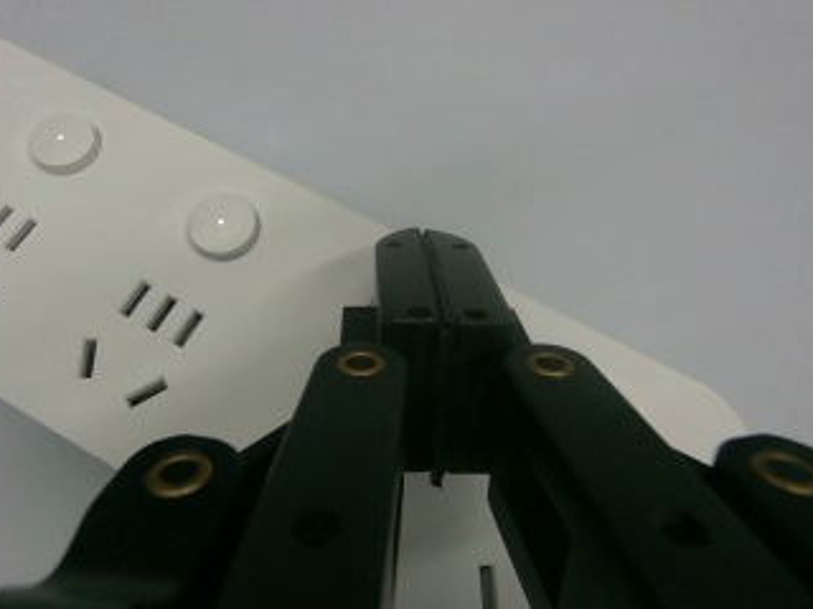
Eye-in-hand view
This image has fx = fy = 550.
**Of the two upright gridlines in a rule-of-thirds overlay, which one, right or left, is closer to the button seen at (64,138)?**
Left

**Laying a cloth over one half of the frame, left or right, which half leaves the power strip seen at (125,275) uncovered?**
Right

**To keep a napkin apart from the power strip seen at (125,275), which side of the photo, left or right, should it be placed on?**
Right

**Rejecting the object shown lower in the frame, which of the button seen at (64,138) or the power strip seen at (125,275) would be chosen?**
The button

